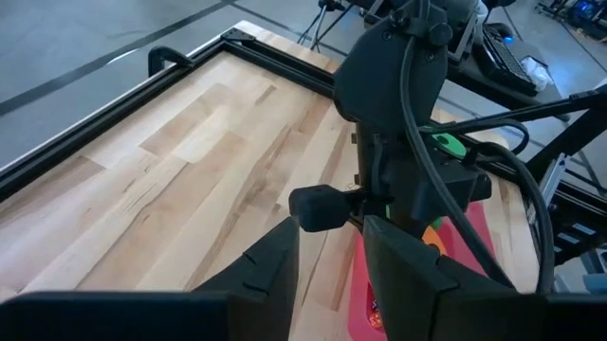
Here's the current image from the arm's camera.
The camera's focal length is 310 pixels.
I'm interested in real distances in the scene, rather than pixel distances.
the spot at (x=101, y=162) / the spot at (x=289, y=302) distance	43.5 centimeters
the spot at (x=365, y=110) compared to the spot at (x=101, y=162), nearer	The spot at (x=365, y=110)
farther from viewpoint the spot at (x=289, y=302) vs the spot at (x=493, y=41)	The spot at (x=493, y=41)
